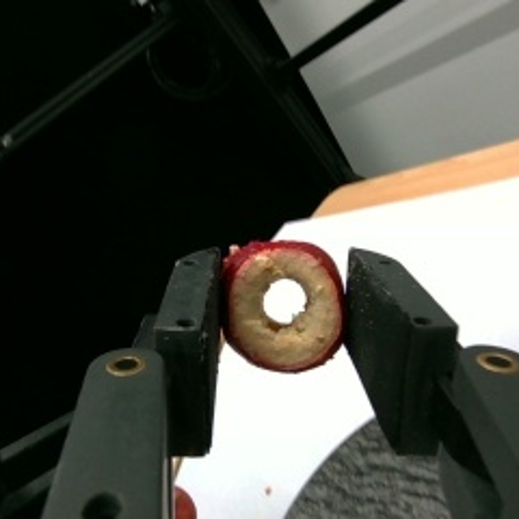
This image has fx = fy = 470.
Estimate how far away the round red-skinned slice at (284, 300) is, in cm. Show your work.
Actual span ≈ 2.3 cm
Edge pixels: (284, 241), (284, 370)
Span in pixels = 370 - 241 = 129 px
Distance = focal length * actual span / span in pixels = 470 * 2.3 / 129 = 8.4 cm
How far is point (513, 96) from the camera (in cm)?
139.8
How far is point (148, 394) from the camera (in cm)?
6.1
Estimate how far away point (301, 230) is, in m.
0.58
